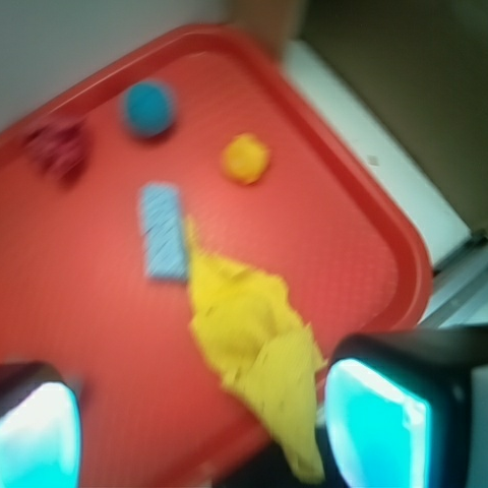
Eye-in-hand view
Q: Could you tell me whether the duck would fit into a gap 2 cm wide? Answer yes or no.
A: No.
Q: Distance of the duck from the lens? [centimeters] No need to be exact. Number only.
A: 25
